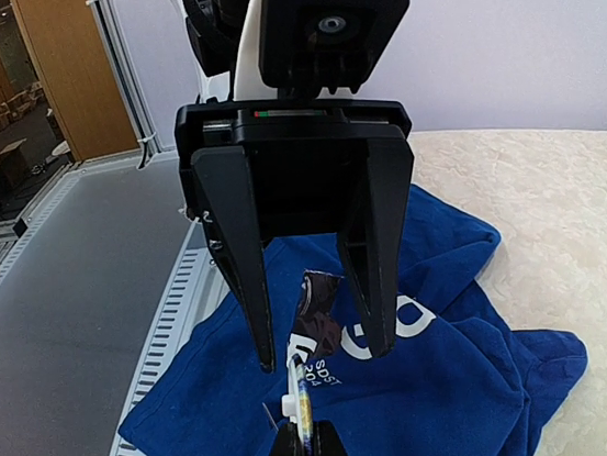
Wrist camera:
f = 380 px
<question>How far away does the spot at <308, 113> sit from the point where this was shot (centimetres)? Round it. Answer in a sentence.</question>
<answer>The range from the camera to the spot at <308, 113> is 15 cm.</answer>
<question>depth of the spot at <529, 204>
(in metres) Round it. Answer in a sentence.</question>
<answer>Looking through the camera, the spot at <529, 204> is about 0.42 m away.</answer>
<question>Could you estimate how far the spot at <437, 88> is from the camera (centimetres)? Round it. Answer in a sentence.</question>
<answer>Along the camera's viewing axis, the spot at <437, 88> is 60 cm out.</answer>
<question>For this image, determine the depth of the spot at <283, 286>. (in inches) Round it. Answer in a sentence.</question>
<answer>From where the picture was taken, the spot at <283, 286> is about 15 in away.</answer>
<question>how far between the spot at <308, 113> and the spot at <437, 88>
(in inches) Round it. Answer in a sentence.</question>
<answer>From the spot at <308, 113> to the spot at <437, 88> it is 21 in.</answer>
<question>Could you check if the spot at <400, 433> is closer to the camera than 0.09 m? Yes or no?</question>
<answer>No</answer>
